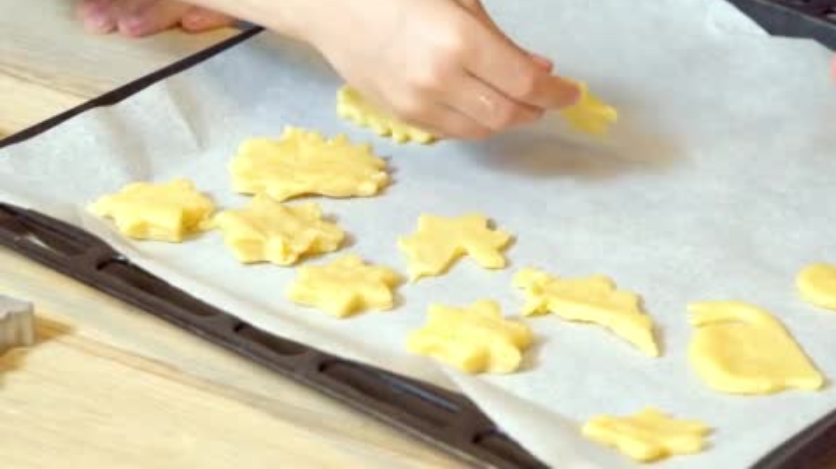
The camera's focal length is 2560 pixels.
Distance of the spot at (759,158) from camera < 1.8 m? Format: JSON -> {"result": true}
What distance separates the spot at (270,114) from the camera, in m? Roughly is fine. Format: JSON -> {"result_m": 1.23}
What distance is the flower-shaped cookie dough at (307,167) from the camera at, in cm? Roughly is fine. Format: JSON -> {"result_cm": 117}
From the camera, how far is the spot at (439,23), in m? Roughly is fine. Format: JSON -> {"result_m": 1.13}
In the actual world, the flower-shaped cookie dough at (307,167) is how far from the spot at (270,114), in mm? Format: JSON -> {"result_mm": 64}
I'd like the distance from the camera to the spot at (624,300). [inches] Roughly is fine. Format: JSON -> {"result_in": 43}
